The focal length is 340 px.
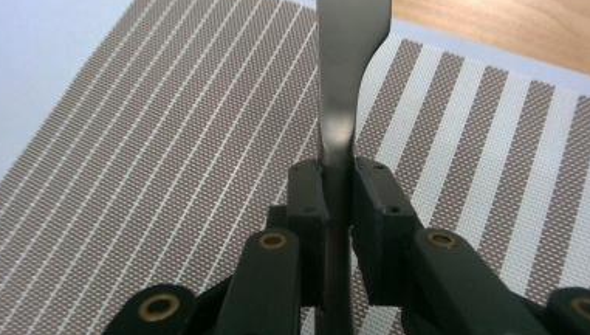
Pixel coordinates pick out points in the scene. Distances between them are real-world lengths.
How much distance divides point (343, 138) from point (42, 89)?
0.623ft

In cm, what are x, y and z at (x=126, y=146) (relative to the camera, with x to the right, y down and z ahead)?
(-8.9, -1.1, 17.9)

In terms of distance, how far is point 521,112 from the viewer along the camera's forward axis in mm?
160

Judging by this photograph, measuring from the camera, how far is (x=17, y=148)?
186 mm

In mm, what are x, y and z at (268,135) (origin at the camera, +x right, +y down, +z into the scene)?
(-13, -16, 171)

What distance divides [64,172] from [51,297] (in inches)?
2.40

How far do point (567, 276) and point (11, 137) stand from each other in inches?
11.11

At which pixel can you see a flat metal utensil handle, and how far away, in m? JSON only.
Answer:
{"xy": [338, 81], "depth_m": 0.098}

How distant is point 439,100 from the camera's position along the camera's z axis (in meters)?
0.17

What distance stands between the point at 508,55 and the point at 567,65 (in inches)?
1.93

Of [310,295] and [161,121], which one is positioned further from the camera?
[161,121]

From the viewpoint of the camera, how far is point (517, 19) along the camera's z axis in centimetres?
20.0

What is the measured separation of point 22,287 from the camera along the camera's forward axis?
0.528 feet

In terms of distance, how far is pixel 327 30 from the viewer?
0.10 m

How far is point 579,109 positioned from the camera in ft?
0.52

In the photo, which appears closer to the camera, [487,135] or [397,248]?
[397,248]

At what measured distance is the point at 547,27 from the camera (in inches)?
7.75

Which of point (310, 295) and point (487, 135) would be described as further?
point (487, 135)
